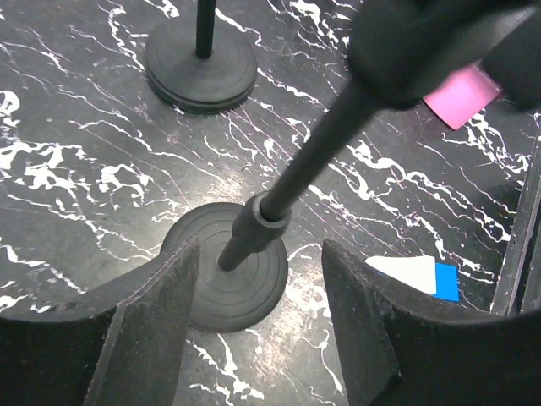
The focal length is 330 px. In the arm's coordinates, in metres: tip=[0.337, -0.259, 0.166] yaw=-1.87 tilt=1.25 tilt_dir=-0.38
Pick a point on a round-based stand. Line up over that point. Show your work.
Round-based stand: pixel (235, 299)
Going straight down, the gripper lands at: (219, 286)
Offset right in the picture ≈ 0.014 m
Offset up in the picture ≈ -0.010 m
Picture right, in the arm's axes = (cos(yaw), sin(yaw)) = (cos(-1.87), sin(-1.87)) = (-0.295, -0.956)
Picture up, in the arm's axes = (-sin(yaw), cos(yaw)) = (0.956, -0.295)
Move = offset right · picture right + offset up · picture up = 0.014 · (-0.295, -0.956) + (-0.010) · (0.956, -0.295) = (-0.014, -0.010) m
Target = tip + move = (0.337, -0.259) + (-0.014, -0.010) = (0.323, -0.269) m
Distance to move = √((-0.014)² + (-0.010)²) = 0.017 m
Lined up before the move (within 0.02 m)? 0.017 < 0.02, so yes
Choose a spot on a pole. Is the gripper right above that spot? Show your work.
Pole: pixel (204, 41)
Going straight down, the gripper lands at: (219, 286)
Offset right in the picture ≈ -0.033 m
Offset up in the picture ≈ 0.218 m
Picture right, in the arm's axes = (cos(yaw), sin(yaw)) = (cos(-1.87), sin(-1.87)) = (-0.295, -0.956)
Picture up, in the arm's axes = (-sin(yaw), cos(yaw)) = (0.956, -0.295)
Move = offset right · picture right + offset up · picture up = -0.033 · (-0.295, -0.956) + 0.218 · (0.956, -0.295) = (0.218, -0.033) m
Target = tip + move = (0.337, -0.259) + (0.218, -0.033) = (0.555, -0.292) m
Distance to move = √(0.218² + (-0.033)²) = 0.220 m
Lined up (within 0.02 m)? 0.220 ≥ 0.02, so no
